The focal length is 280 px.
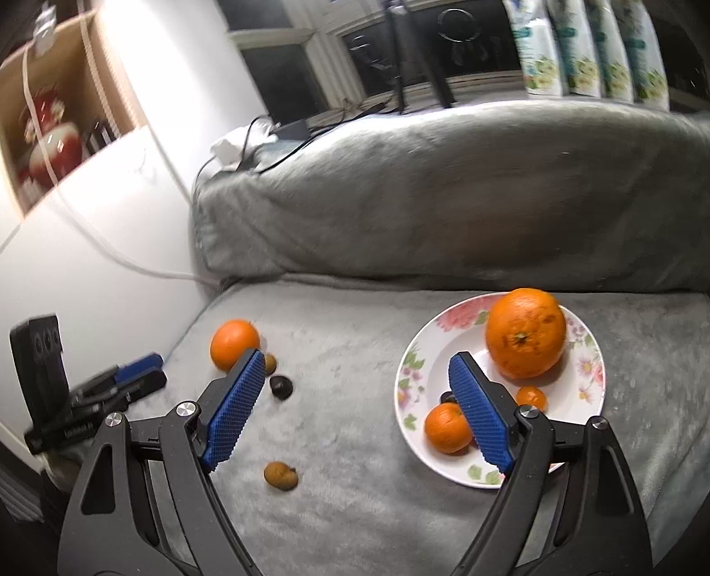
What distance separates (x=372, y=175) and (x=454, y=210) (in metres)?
0.085

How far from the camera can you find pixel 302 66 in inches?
29.95

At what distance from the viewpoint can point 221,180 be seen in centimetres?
42.7

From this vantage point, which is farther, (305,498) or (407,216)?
(407,216)

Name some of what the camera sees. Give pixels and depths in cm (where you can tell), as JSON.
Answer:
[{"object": "grey blanket", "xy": [353, 513], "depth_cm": 16.5}, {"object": "plate", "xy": [592, 392]}]

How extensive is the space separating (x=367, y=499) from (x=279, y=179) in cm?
34.2

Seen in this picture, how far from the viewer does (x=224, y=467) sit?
0.229 m

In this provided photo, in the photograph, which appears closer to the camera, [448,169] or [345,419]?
[448,169]

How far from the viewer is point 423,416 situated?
198mm

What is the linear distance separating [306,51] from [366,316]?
99.5cm

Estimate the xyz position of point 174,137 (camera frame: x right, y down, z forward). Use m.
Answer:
(-0.359, -0.295, 0.402)

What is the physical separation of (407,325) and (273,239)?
9.09 inches

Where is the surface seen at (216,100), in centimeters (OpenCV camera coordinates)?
(-31.3, -41.9, 45.9)

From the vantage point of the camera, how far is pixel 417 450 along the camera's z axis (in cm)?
17.0

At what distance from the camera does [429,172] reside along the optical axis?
22.3cm

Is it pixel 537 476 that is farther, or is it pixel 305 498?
pixel 305 498

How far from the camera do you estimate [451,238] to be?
259 millimetres

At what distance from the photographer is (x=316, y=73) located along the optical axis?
787 mm
